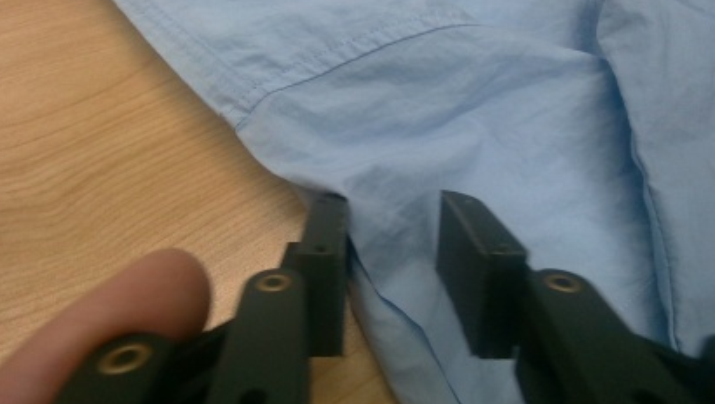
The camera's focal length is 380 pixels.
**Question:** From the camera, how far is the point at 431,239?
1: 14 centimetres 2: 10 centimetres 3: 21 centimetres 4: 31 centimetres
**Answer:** 2

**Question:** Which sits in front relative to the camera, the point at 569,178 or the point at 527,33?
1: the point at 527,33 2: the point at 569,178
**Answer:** 2

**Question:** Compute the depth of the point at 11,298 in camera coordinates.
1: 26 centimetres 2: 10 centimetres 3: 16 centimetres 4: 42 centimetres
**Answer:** 2

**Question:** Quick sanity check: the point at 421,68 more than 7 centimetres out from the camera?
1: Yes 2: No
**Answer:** 1

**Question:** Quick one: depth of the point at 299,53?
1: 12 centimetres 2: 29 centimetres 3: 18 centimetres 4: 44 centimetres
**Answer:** 1

